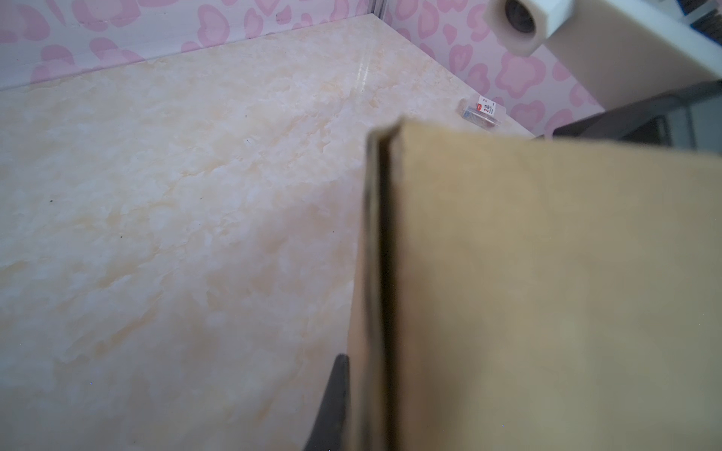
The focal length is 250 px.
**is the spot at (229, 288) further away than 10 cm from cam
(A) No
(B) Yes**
(B) Yes

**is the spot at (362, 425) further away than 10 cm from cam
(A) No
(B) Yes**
(A) No

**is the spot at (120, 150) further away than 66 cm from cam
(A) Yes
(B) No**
(B) No

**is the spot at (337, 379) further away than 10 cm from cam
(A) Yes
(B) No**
(B) No

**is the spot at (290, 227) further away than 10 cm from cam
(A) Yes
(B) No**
(A) Yes

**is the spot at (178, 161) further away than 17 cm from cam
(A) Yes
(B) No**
(A) Yes

